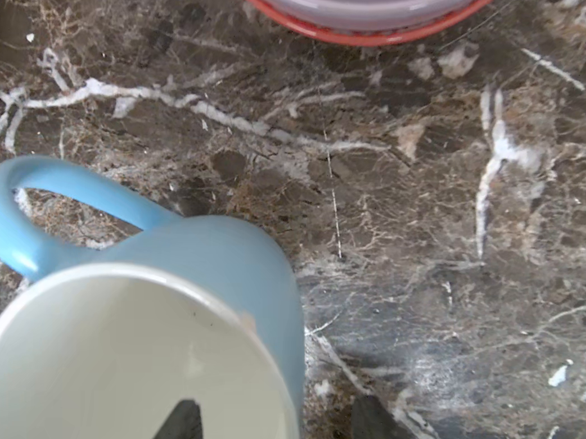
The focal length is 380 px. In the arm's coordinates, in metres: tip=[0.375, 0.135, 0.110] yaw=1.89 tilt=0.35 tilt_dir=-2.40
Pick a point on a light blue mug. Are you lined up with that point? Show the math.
Light blue mug: pixel (186, 284)
Going straight down, the gripper lands at: (273, 419)
Error right in the picture ≈ -0.017 m
Error up in the picture ≈ 0.035 m
Picture right, in the arm's axes = (cos(yaw), sin(yaw)) = (cos(1.89), sin(1.89)) = (-0.314, 0.949)
Picture up, in the arm's axes = (-sin(yaw), cos(yaw)) = (-0.949, -0.314)
Move = error right × picture right + error up × picture up = -0.017 × (-0.314, 0.949) + 0.035 × (-0.949, -0.314) = (-0.028, -0.027) m
New position = tip + move = (0.375, 0.135) + (-0.028, -0.027) = (0.347, 0.108) m
Distance to move = √((-0.028)² + (-0.027)²) = 0.039 m
Lined up (within 0.02 m)? 0.039 ≥ 0.02, so no
